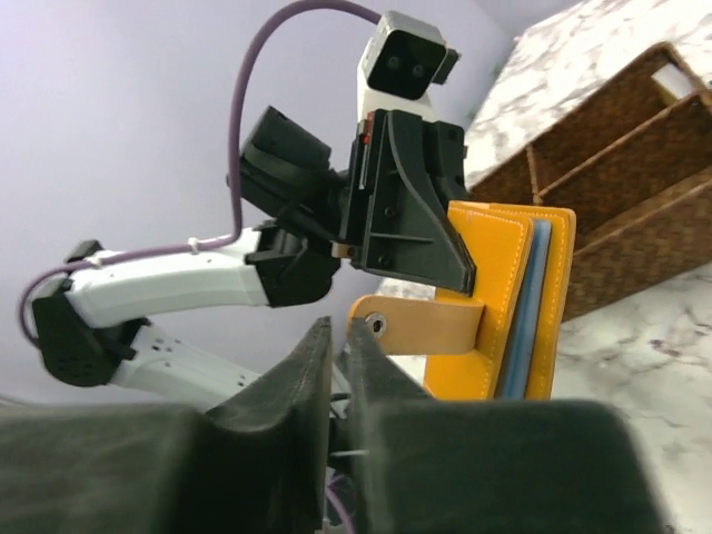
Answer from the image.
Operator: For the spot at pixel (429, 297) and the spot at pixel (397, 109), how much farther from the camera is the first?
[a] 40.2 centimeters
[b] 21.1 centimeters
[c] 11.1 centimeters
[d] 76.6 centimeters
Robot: a
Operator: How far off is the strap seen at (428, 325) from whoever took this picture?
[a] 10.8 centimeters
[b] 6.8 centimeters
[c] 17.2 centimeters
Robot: c
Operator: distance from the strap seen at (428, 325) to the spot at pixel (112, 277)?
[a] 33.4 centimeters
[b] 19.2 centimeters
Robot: a
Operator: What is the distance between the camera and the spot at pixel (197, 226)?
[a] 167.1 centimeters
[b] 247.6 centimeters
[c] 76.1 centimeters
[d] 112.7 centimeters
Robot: c
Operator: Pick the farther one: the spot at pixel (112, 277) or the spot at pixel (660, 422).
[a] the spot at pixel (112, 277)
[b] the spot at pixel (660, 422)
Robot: a
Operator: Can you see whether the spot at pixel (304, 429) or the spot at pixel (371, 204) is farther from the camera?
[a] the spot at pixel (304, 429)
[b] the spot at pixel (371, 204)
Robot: b
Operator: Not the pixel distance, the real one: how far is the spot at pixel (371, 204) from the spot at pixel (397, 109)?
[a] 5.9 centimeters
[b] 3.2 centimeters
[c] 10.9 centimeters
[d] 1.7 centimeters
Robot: a
